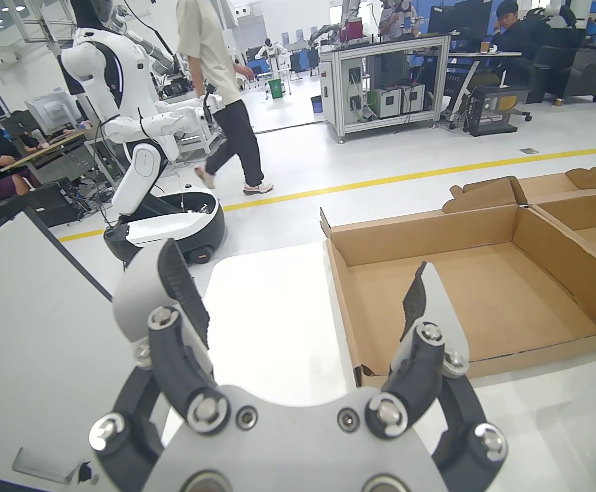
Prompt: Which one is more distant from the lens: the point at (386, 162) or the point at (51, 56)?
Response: The point at (51, 56).

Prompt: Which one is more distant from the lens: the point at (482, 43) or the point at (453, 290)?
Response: The point at (482, 43).

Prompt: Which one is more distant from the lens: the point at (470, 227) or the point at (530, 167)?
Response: The point at (530, 167).

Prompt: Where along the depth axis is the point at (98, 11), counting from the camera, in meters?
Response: 0.91 m.

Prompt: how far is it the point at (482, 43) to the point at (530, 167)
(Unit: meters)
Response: 1.37 m.

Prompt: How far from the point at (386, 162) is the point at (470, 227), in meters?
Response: 2.16 m.

